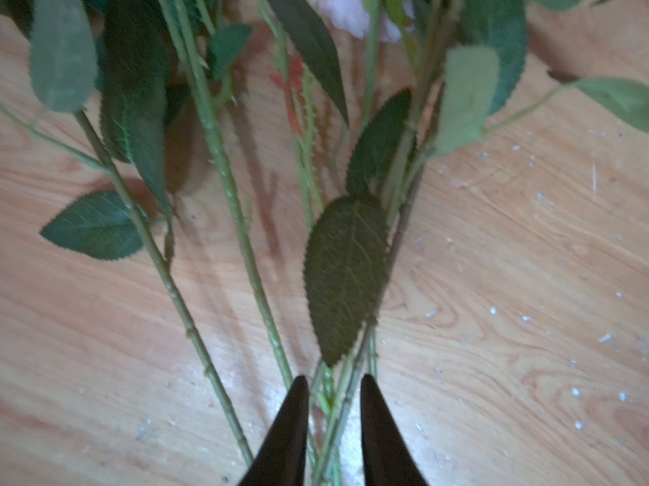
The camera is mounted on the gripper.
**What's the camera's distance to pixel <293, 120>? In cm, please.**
approximately 13 cm

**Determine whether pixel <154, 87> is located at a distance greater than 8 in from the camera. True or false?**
false

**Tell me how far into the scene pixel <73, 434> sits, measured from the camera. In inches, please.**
approximately 6 in

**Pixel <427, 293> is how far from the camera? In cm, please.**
approximately 14 cm

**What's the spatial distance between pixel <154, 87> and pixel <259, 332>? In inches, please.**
approximately 5 in

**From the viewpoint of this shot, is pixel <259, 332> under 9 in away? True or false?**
true

